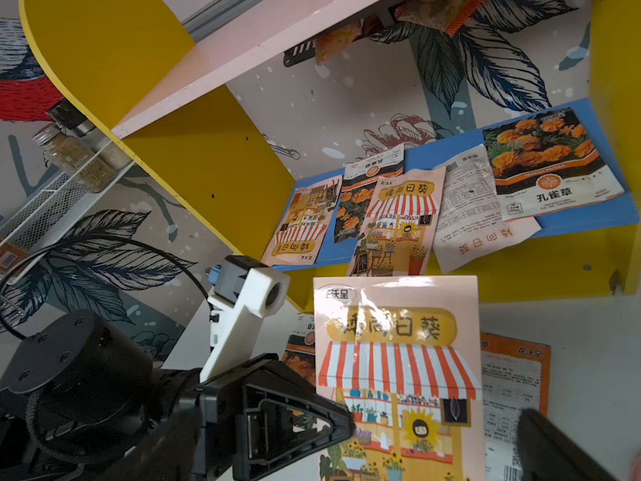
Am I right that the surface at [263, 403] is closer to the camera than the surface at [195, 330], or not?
Yes.
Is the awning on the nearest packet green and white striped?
No, it's red and white.
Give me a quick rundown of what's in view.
A black robot arm with a gripper is next to a packet showing a striped-awning shop front. Behind it, more illustrated and flower-photo packets lie on a blue surface inside a yellow shelf unit. The backdrop has a leafy botanical pattern, and jars sit in a white wire rack on the left.
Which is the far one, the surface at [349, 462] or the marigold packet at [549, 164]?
the marigold packet at [549, 164]
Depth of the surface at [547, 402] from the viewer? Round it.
I'd say 35 cm.
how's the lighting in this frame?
Somewhat dim, but most things are clearly visible.
